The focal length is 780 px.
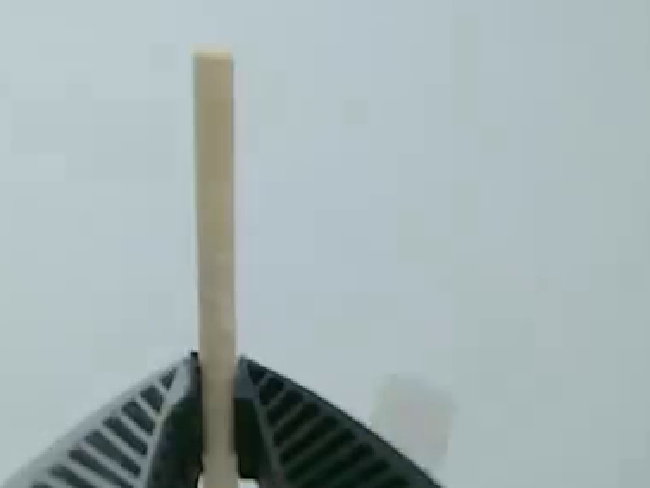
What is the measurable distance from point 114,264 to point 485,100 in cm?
22.0

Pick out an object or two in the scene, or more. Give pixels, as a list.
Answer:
- chopstick [212, 202]

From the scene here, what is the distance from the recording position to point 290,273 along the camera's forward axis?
422 mm

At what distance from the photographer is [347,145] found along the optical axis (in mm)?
428

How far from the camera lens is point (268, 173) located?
420mm

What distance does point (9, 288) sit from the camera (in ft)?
1.311

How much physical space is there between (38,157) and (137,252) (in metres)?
0.072

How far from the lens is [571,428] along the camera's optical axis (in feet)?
1.461

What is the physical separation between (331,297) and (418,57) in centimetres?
14.0

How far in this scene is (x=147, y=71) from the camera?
413mm

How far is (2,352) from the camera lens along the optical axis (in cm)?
39.7

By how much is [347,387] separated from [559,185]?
0.160 metres

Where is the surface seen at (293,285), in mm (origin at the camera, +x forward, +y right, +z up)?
(422, -17, -22)

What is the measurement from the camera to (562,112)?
0.438 metres

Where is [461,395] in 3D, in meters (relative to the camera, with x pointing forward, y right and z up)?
(0.435, 0.074, -0.083)
